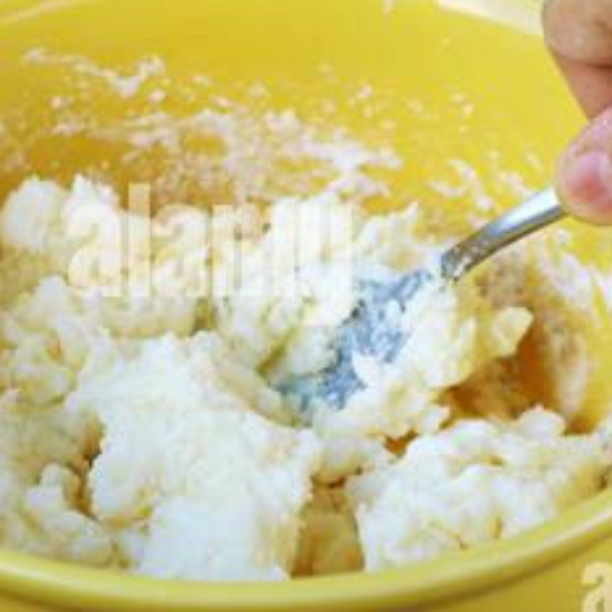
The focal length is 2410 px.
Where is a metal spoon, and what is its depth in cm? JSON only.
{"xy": [400, 292], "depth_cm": 50.8}
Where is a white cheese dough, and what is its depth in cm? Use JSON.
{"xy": [200, 411], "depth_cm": 47.4}
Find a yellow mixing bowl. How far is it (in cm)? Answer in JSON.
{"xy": [250, 43], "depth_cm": 53.7}
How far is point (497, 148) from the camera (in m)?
0.532
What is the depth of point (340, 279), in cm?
51.4
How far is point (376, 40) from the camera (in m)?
0.531
